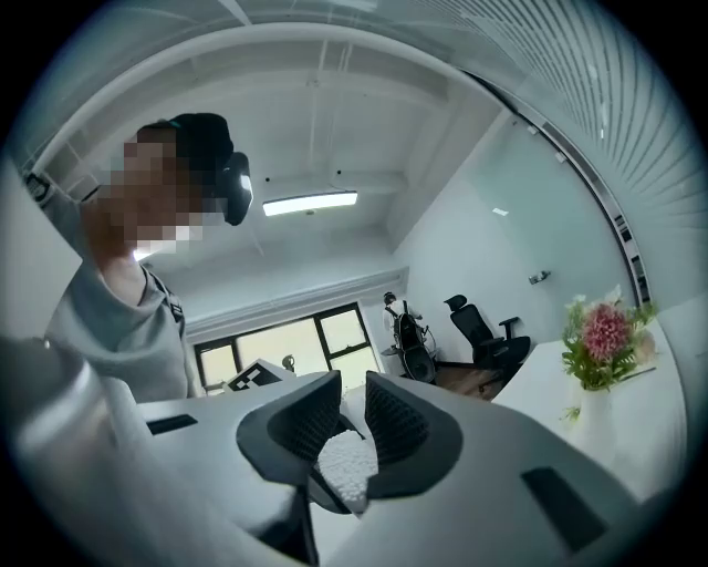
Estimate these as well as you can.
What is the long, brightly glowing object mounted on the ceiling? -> It is a ceiling light.
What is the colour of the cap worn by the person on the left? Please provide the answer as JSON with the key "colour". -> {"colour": "black"}
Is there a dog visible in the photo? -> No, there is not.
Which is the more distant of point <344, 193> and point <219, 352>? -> Point <219, 352>
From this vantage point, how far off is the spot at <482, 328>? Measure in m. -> Around 1.62 m
